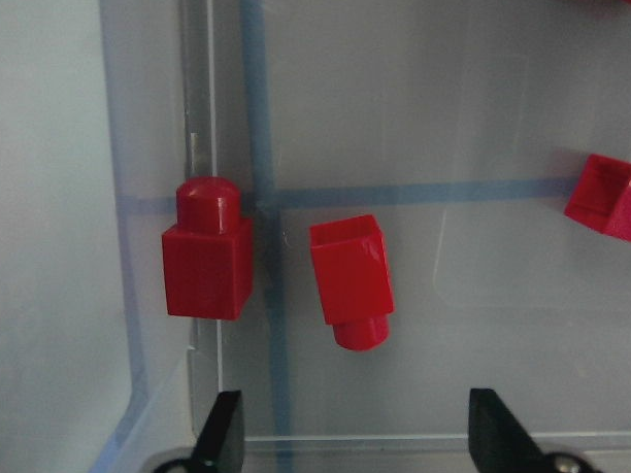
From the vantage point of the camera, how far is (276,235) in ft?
0.761

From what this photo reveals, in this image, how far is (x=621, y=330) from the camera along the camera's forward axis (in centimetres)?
25.5

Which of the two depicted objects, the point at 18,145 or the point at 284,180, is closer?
the point at 18,145

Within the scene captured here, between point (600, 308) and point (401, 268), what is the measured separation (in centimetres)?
11.0

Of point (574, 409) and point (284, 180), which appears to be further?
point (574, 409)

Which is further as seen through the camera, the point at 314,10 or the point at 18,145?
the point at 314,10

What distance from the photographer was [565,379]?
264 millimetres

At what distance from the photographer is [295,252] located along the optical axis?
0.235 metres

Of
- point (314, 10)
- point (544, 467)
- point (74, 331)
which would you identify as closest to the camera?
point (544, 467)

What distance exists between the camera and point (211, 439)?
0.399 ft

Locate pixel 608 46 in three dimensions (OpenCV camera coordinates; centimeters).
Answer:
(13.1, -8.5, 21.2)

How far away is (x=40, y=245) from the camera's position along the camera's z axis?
15.8cm

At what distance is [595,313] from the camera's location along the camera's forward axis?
0.252 meters

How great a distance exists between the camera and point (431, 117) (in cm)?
21.9

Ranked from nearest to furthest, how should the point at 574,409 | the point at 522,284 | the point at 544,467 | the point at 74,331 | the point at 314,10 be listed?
the point at 544,467, the point at 74,331, the point at 314,10, the point at 522,284, the point at 574,409

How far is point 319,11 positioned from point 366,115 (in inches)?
1.90

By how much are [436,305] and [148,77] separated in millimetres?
175

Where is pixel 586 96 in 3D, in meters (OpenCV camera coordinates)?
(0.124, -0.064, 0.218)

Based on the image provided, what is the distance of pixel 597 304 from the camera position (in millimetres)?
250

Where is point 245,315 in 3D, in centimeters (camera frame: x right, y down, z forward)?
(-3.5, 4.0, 24.3)

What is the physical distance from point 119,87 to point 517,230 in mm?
198

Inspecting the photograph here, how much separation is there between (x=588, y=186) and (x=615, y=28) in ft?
0.229

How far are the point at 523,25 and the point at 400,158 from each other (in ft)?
0.253
